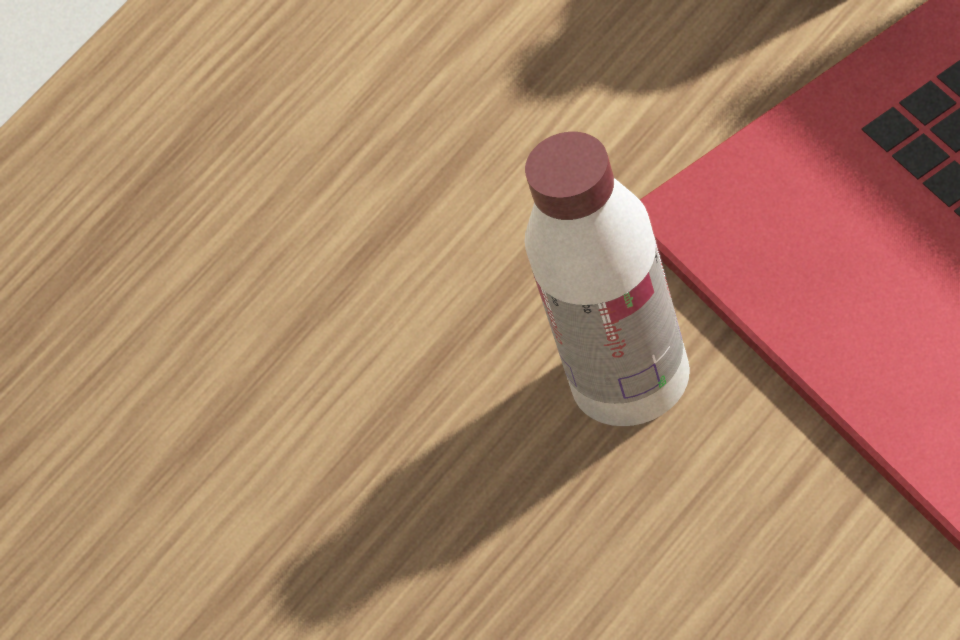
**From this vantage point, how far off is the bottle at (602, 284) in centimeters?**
125 cm.

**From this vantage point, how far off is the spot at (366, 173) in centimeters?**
143 cm.

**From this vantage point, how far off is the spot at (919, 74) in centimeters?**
138 cm.

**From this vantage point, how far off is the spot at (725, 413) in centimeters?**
132 cm.

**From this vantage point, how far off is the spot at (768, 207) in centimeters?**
136 cm.

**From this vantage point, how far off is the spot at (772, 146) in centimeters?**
138 cm.

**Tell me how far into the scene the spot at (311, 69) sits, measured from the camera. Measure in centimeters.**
147 cm.

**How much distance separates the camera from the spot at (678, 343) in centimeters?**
131 cm.

